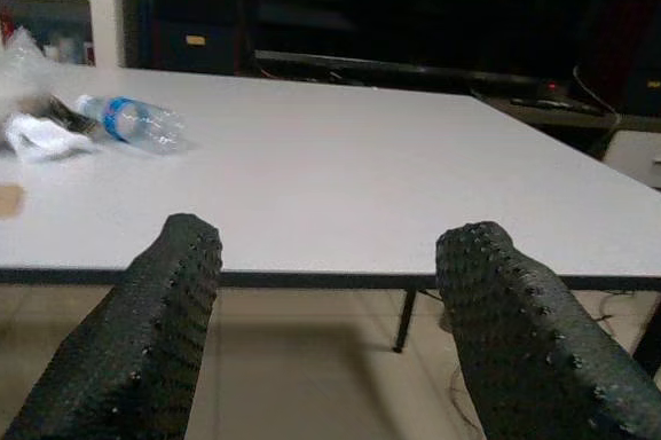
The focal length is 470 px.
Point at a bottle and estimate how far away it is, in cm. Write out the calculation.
Pixel: (151, 127)
Edge pixels: (123, 141), (135, 100)
Size in pixels = sqrt((135 - 123)^2 + (141 - 100)^2) = 43 px
True size: about 5.1 cm
Distance = focal length * true size / size in pixels = 470 * 5.1 / 43 = 55.7 cm
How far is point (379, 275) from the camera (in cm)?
36.4
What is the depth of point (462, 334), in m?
0.093
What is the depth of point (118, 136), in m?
0.563
